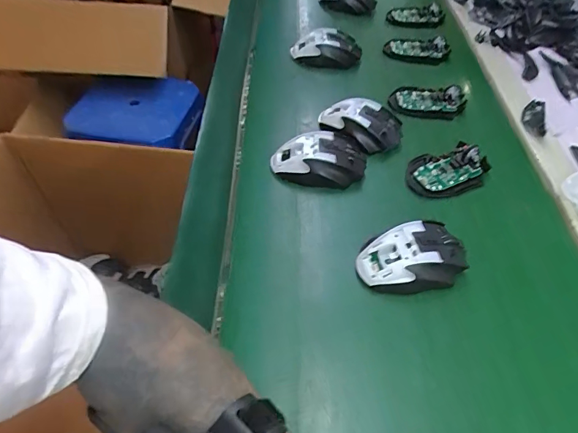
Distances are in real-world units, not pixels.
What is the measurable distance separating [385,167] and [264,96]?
1.151ft

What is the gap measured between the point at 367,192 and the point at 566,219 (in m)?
0.242

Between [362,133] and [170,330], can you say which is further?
[362,133]

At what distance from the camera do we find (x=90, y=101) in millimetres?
1088

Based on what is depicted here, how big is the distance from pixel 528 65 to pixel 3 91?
4.143 feet

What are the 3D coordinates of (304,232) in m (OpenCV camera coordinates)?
(0.018, 0.018, 0.478)

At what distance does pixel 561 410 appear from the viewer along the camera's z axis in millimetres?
339

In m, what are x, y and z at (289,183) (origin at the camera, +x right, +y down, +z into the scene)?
(0.002, -0.040, 0.516)

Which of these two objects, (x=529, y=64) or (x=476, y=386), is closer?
(x=476, y=386)

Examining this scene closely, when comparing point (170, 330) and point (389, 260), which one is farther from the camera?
point (389, 260)

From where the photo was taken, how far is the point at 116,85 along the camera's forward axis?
41.17 inches

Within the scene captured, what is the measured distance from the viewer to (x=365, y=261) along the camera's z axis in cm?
42.9

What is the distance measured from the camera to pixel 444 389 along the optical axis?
0.373 m

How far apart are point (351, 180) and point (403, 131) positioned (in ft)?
0.387

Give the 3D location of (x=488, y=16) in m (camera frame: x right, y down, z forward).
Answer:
(0.405, -0.406, 0.815)

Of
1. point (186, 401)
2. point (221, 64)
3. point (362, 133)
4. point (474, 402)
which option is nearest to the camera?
point (186, 401)

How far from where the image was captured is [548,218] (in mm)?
474

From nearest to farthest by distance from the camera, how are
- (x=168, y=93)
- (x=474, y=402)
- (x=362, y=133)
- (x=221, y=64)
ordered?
1. (x=474, y=402)
2. (x=362, y=133)
3. (x=221, y=64)
4. (x=168, y=93)

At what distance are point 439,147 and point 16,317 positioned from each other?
0.494 m

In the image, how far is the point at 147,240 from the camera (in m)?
0.951

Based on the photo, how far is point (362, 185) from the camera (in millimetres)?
522

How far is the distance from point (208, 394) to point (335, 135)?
0.351 m

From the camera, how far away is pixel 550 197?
502 millimetres
